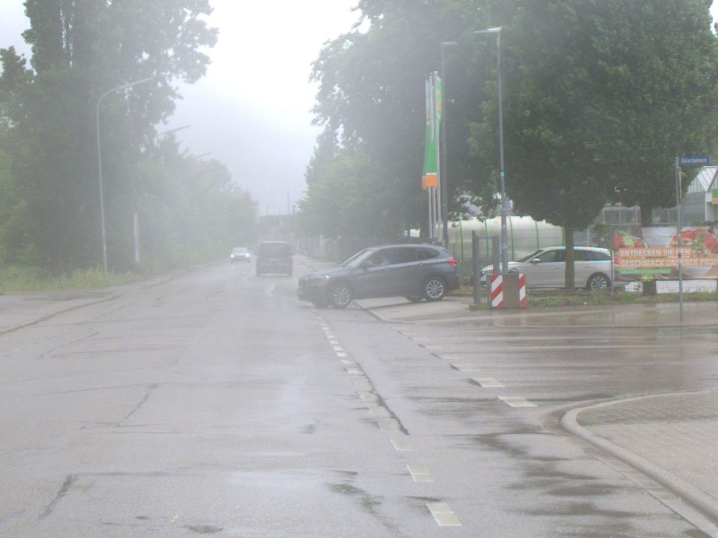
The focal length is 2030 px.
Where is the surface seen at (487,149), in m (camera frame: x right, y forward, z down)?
(4.55, 71.87, -4.19)

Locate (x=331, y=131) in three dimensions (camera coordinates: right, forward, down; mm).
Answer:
(-985, 72717, -4894)

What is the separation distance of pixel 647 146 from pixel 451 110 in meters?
21.1

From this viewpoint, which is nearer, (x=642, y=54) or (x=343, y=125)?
(x=642, y=54)

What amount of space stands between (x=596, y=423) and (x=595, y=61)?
94.0 feet

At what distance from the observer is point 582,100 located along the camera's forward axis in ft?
155

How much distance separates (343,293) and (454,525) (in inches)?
1662

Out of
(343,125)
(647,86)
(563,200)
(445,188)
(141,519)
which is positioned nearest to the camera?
(141,519)

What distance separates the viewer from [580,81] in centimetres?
4748

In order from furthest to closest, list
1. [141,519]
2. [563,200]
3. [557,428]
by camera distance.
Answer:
[563,200] > [557,428] > [141,519]

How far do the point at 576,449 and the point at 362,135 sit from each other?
57.2 m

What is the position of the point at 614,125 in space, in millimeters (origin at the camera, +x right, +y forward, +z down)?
(5897, 47074, -3282)

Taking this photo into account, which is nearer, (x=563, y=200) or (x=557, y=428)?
(x=557, y=428)

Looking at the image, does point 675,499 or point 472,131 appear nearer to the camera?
point 675,499

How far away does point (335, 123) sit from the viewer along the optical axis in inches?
2872

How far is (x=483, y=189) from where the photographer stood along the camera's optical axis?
7234cm

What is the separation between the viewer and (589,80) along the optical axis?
47058mm

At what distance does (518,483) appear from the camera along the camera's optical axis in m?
13.7

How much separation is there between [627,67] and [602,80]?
0.70m

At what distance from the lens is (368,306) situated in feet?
178

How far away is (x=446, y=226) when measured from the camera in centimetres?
6932

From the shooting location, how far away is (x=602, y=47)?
47.1 metres

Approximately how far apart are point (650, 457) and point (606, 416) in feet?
16.1
